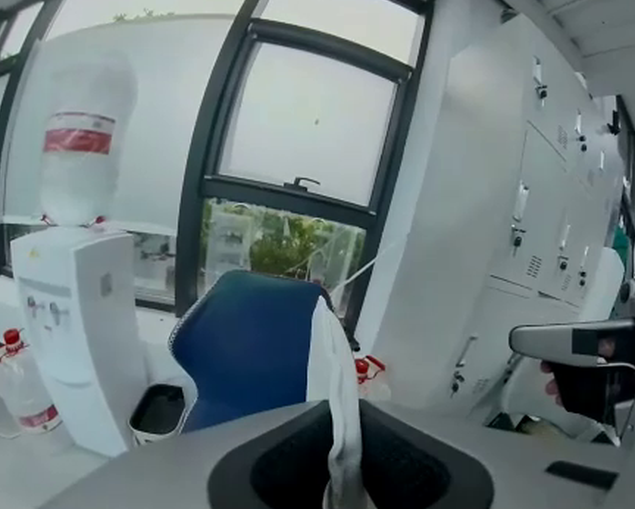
### The chair at (247,353) — depth?
Options: 0.810 m | 1.229 m | 0.535 m | 1.863 m
0.535 m

### dist the spot at (481,381) to the chair at (247,353)?
Options: 0.802 m | 1.169 m
0.802 m

### Looking at this photo, is the spot at (526,249) farther from the camera than the spot at (315,102)?
Options: Yes | No
No

### In terms of distance from the camera, does the spot at (481,381) exceed the spot at (346,300)?
Options: Yes | No
No

### What is the depth separation between the spot at (524,278) and the spot at (331,233), the farther of the two?
Options: 0.389 m | 0.721 m
0.721 m

### Work out how far the spot at (397,87) is from the camera's viewpoint.
Options: 0.604 m | 0.186 m | 0.335 m | 1.087 m
1.087 m

